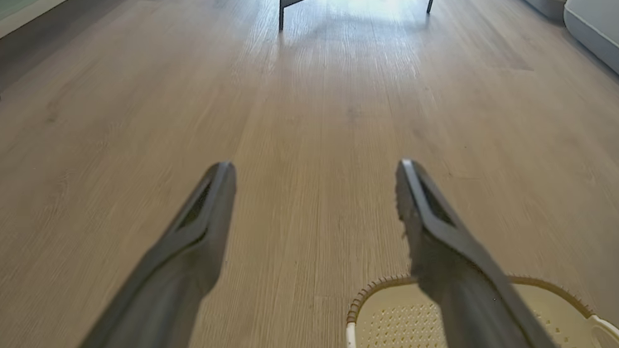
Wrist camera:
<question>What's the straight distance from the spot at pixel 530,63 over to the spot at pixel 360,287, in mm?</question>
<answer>About 1125 mm.</answer>
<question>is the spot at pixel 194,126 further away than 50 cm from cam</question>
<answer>Yes.</answer>
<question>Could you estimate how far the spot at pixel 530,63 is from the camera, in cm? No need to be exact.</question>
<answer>About 135 cm.</answer>
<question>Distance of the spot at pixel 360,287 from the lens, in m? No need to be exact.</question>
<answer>About 0.66 m.</answer>
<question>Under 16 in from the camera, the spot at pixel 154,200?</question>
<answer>No.</answer>
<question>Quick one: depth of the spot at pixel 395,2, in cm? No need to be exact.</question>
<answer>About 173 cm.</answer>
